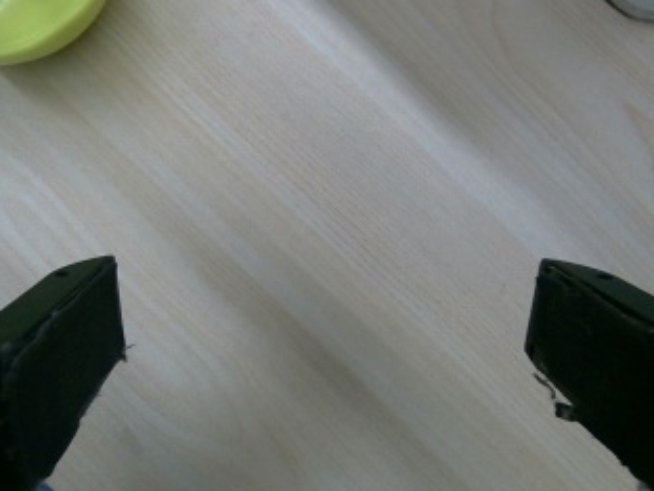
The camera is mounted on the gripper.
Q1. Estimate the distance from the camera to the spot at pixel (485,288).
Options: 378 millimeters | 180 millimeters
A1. 180 millimeters

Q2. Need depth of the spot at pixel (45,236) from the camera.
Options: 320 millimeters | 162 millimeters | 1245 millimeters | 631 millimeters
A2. 162 millimeters

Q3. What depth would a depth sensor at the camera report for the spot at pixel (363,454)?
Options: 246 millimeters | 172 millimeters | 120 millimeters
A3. 172 millimeters

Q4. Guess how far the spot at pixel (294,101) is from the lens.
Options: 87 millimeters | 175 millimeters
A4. 175 millimeters

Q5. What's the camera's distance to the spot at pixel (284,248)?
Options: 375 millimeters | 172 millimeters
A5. 172 millimeters

